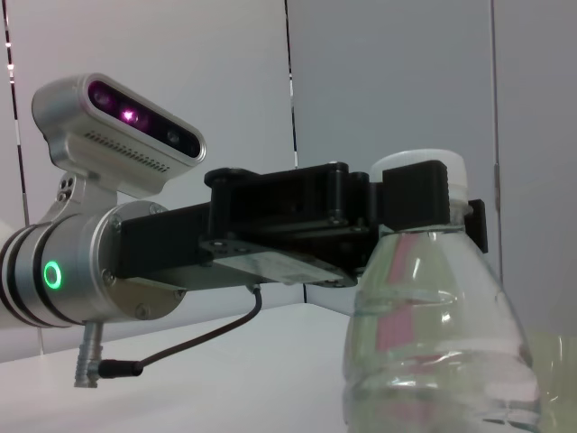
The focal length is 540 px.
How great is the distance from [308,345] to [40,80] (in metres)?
0.493

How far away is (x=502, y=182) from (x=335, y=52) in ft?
1.115

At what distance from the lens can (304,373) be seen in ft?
1.993

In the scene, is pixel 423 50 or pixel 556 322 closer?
pixel 556 322

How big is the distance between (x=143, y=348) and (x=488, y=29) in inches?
22.38

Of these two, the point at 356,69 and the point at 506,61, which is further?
the point at 356,69

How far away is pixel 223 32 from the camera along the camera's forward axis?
839 mm

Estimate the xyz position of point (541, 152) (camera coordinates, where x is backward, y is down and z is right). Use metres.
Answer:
(-0.513, -0.060, 0.230)

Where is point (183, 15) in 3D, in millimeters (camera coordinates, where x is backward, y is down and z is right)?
(-809, -297, -163)

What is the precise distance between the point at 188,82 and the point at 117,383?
1.440 feet

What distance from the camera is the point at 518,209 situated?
0.540m

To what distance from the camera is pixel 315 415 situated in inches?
19.68

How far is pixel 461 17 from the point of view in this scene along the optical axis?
1.904 ft

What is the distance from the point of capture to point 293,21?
2.872 ft

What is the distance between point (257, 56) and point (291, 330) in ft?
1.411

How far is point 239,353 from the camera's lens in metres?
0.690

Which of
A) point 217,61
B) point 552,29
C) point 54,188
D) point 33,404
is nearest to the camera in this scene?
point 552,29

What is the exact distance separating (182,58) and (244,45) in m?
0.105

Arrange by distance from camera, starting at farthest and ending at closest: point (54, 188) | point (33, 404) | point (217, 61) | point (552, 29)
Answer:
point (217, 61) → point (54, 188) → point (33, 404) → point (552, 29)

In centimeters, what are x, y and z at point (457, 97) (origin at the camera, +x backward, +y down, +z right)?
(-59.5, -13.0, 17.7)

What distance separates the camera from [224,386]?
1.918ft

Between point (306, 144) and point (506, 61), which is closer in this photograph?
point (506, 61)

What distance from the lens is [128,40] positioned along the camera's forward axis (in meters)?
0.773
